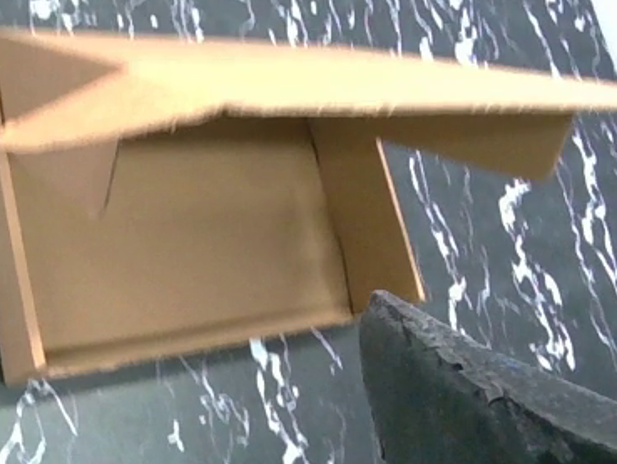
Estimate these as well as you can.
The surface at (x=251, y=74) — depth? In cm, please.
25.2 cm
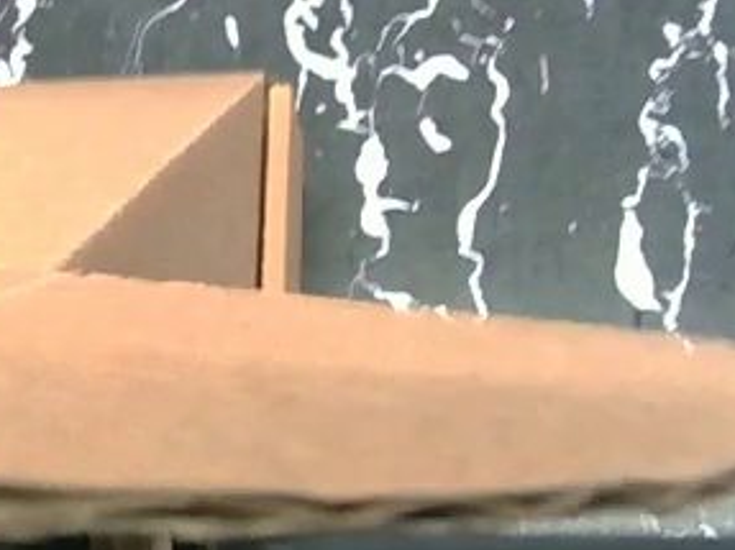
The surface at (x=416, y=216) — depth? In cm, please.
31.2 cm
